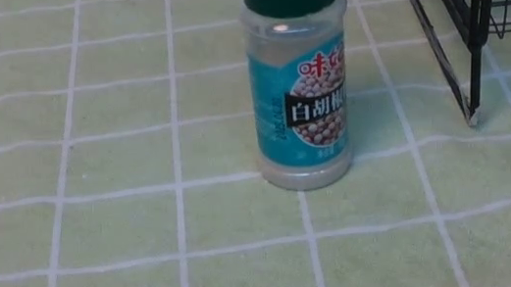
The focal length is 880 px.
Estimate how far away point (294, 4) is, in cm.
29.1
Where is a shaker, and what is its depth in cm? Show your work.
Location: (300, 50)
Edge pixels: (247, 51), (344, 46)
Size in pixels = sqrt((344 - 247)^2 + (51 - 46)^2) = 97 px
Physical size: about 3.4 cm
Distance = focal length * physical size / size in pixels = 880 * 3.4 / 97 = 30.8 cm
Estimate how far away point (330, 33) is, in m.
0.303
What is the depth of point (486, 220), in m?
0.325
